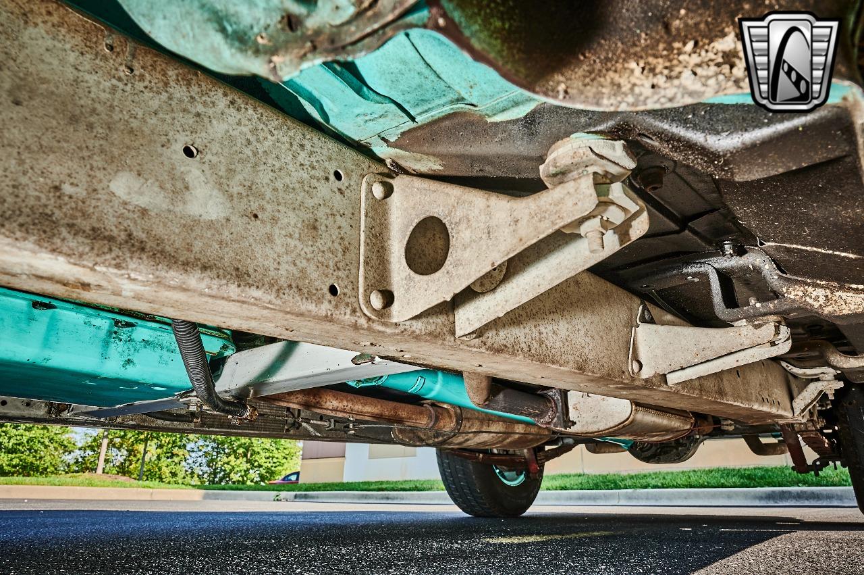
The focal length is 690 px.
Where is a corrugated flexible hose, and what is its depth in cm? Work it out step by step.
Position in the image: (203, 371)
Opposite edges: (172, 320), (240, 419)
Size in the image = √((240 − 172)² + (419 − 320)²) = 120 px
Actual size ≈ 19.8 cm
Depth = focal length × actual size ÷ size in the image = 690 × 19.8 ÷ 120 = 113.8 cm
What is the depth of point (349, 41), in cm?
70.8
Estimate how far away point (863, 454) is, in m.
1.91
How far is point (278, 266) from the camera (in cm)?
87.4
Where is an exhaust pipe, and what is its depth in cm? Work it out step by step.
Position in the image: (420, 421)
Opposite edges: (259, 398), (547, 439)
Size in the image = √((547 − 259)² + (439 − 398)²) = 291 px
Actual size ≈ 71.9 cm
Depth = focal length × actual size ÷ size in the image = 690 × 71.9 ÷ 291 = 170.5 cm
